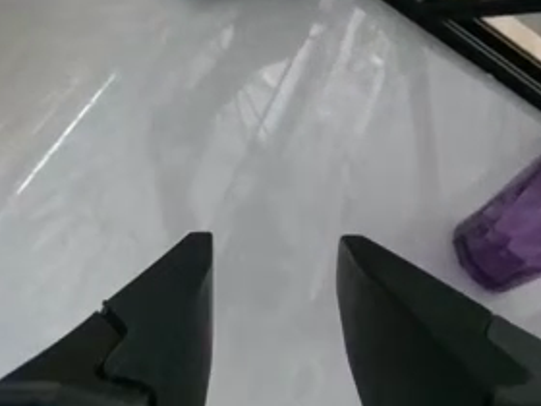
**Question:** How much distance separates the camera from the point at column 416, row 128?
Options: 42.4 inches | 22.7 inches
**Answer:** 22.7 inches

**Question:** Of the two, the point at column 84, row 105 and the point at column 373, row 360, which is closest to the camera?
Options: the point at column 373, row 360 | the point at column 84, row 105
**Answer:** the point at column 373, row 360

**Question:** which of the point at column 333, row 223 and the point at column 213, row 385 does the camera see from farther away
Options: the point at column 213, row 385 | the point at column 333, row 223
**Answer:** the point at column 333, row 223

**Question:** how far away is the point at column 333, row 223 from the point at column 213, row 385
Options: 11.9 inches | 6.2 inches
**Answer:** 6.2 inches

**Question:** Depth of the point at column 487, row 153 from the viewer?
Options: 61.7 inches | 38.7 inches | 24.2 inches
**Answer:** 24.2 inches

